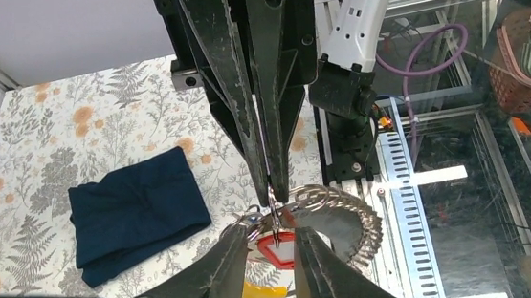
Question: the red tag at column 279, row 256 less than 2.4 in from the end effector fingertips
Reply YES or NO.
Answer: YES

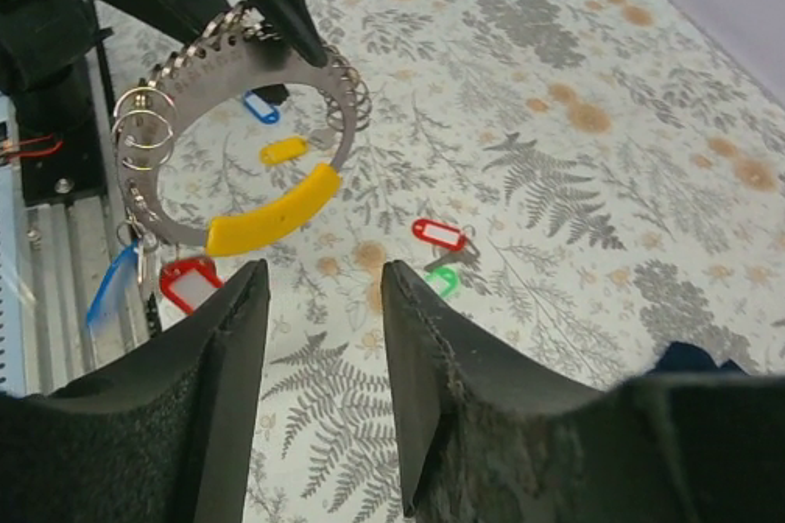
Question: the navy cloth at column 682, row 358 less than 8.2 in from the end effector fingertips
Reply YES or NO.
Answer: NO

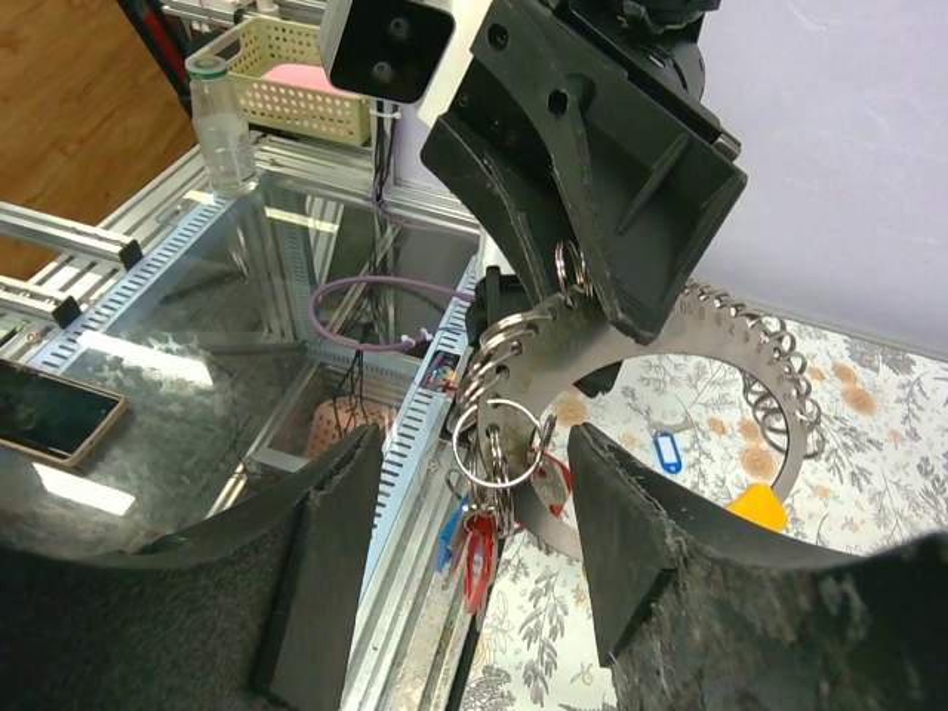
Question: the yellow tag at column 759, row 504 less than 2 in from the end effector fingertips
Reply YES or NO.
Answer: NO

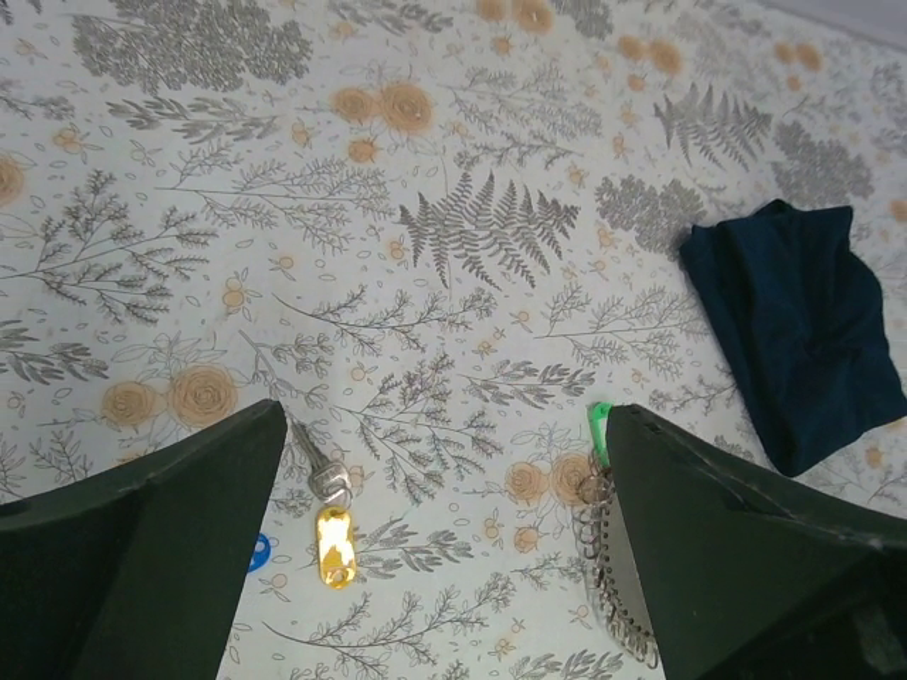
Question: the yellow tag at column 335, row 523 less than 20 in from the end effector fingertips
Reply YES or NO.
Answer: YES

